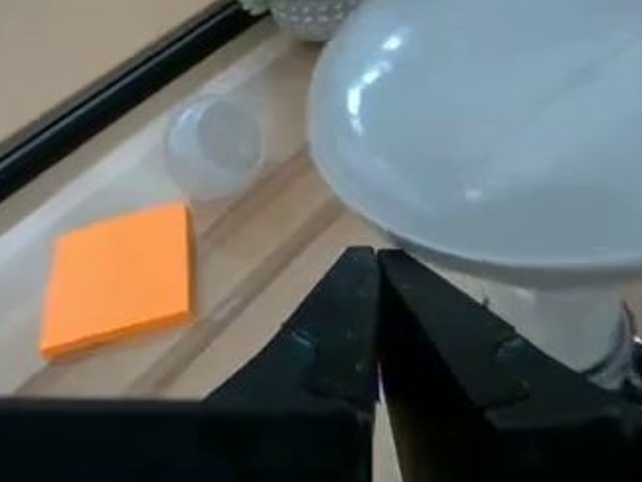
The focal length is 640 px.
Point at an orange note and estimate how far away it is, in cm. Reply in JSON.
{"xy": [119, 289], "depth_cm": 31.8}
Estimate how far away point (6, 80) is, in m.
0.542
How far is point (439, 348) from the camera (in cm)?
6.9
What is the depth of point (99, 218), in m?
0.374
